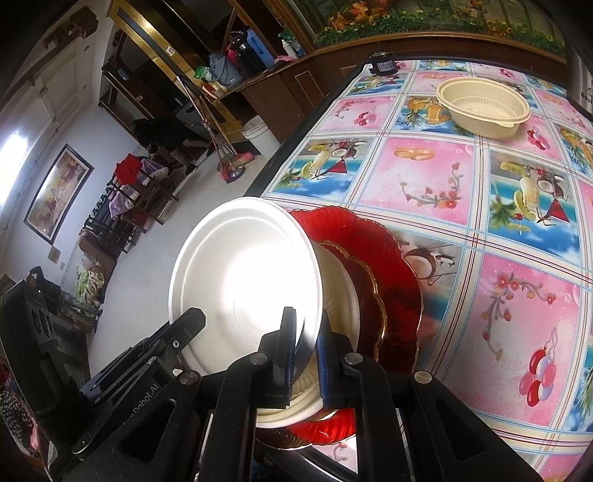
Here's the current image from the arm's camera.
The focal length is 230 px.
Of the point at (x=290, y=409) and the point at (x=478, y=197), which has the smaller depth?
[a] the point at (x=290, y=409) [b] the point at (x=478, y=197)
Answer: [a]
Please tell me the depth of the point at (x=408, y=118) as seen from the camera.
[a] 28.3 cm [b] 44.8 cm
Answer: [a]
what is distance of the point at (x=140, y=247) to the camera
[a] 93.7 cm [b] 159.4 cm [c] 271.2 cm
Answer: [c]
